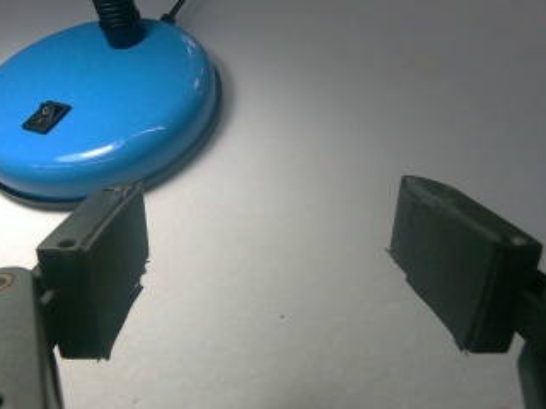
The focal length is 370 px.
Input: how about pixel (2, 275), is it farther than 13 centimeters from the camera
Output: no
